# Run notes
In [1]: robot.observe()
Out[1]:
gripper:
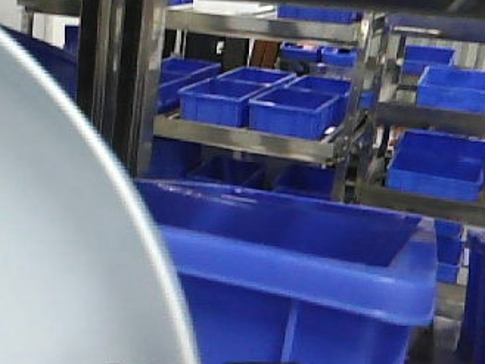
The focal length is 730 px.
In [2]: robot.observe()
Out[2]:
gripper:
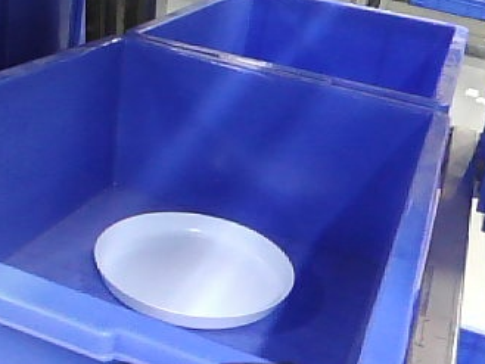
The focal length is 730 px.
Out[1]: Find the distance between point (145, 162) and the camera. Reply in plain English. About 102.6 centimetres.
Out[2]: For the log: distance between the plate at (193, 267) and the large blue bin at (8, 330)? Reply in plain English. They're about 32.5 centimetres apart.
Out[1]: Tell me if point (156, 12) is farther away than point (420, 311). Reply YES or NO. YES.
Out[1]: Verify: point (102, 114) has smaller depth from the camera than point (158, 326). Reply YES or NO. NO.
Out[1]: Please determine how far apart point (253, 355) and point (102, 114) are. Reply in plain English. About 71.5 centimetres.
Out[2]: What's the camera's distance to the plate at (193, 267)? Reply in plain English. Somewhere near 65.7 centimetres.
